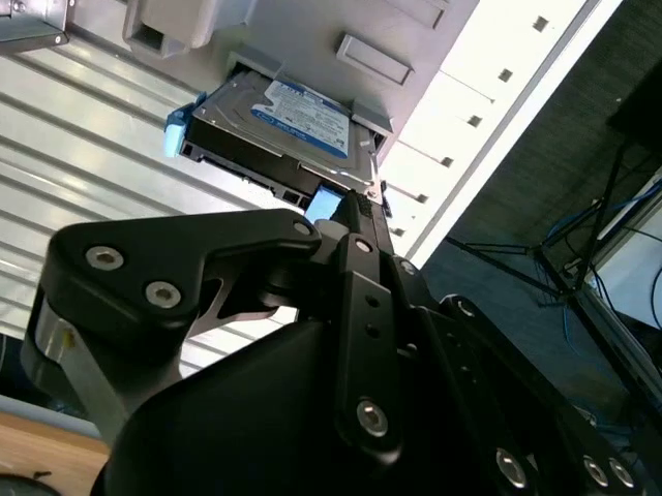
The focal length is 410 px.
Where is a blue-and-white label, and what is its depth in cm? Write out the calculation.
Position in the image: (300, 113)
Edge pixels: (265, 95), (348, 137)
Size in pixels = sqrt((348 - 265)**2 + (137 - 95)**2) = 93 px
Physical size ~ 5.7 cm
Distance = focal length * physical size / size in pixels = 410 * 5.7 / 93 = 25.1 cm
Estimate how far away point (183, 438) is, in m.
0.06
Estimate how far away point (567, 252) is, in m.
1.30
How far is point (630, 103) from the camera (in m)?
1.07
